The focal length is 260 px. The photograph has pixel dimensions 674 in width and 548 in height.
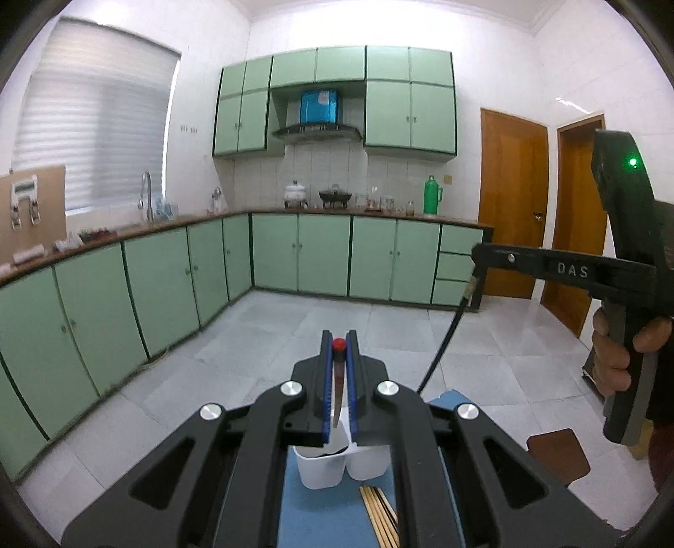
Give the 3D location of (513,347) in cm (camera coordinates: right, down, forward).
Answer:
(127.7, 52.4, 152.7)

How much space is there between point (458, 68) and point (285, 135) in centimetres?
202.5

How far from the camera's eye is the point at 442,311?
214.8 centimetres

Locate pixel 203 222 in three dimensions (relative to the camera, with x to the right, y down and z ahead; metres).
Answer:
(-0.939, -0.370, 1.595)

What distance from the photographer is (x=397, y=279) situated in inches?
84.61

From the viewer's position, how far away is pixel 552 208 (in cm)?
208.2

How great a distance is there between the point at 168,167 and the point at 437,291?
2.546 metres

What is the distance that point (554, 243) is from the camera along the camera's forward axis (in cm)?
213.1

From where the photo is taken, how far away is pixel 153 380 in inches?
42.44

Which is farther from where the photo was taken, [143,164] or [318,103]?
[318,103]

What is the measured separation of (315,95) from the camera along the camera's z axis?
203.2 centimetres

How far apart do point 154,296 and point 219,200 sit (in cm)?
146.9

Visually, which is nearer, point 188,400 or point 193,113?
point 188,400

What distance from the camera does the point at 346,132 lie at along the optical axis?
2.039 metres

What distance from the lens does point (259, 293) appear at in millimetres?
2422

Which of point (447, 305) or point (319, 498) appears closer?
point (319, 498)

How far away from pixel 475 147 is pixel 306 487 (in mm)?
2862

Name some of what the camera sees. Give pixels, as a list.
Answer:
- red-tipped chopstick [338, 380]
